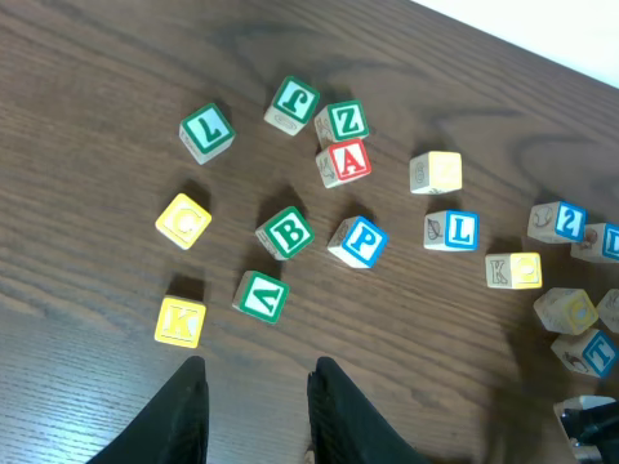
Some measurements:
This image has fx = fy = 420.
> Scanning the image left to right, which of the red-faced cube at pixel (x=343, y=161) or the yellow cube at pixel (x=182, y=221) would the arm reach last?
The red-faced cube.
> Which should a helper touch first if told to work through the objects from left to right in this photo, the red-faced cube at pixel (x=343, y=161) or the green-faced cube at pixel (x=205, y=130)?
The green-faced cube.
> Should the camera swing left or right to bring the green-faced cube at pixel (x=205, y=130) toward the centre of the view?
Left.
> If the camera pans steadily, which direction, right or left, makes the yellow cube at pixel (x=182, y=221) drop out of view soonest?
Right.
